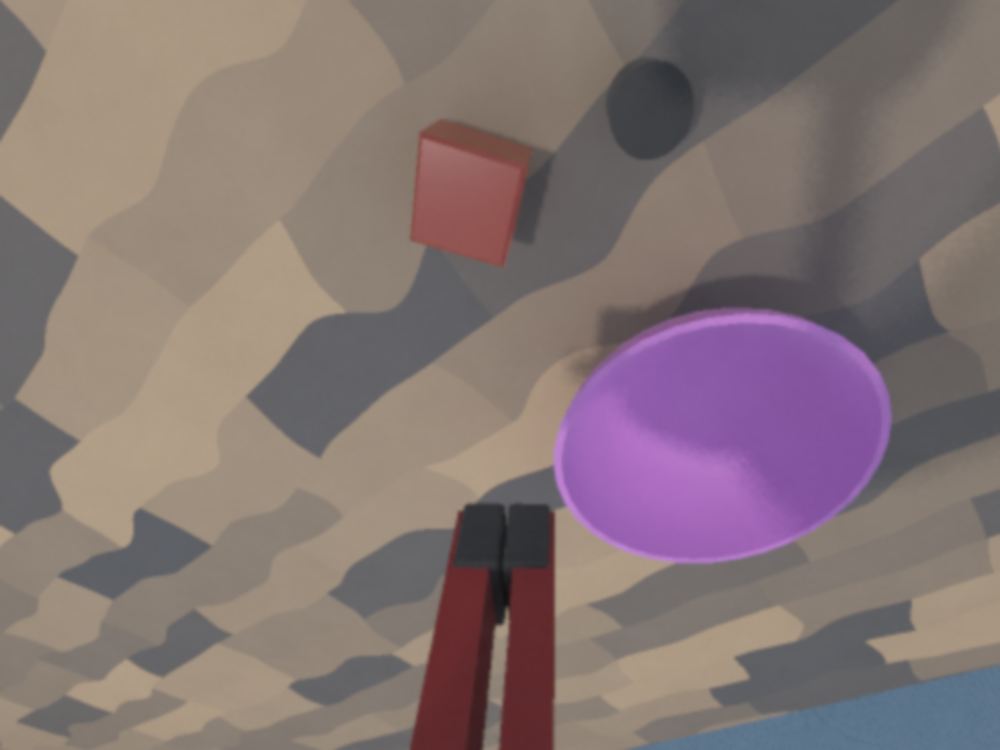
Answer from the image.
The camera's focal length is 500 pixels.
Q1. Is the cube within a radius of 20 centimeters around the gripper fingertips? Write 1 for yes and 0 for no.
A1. 1

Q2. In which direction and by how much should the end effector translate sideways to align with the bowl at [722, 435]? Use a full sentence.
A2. The off-center distance of the bowl from the gripper centerline is 9.2 centimeters to the right.

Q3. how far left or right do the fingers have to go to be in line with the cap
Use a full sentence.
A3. Lining my fingers up with the cap takes a sideways move of 3.6 centimeters to the right.

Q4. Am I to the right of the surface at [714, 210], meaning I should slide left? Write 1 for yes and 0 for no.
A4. 0

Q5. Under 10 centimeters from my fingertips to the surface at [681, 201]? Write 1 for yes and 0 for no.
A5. 0

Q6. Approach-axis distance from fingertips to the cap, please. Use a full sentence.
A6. Along where the gripper points, the separation between its tips and the cap is 9.7 centimeters.

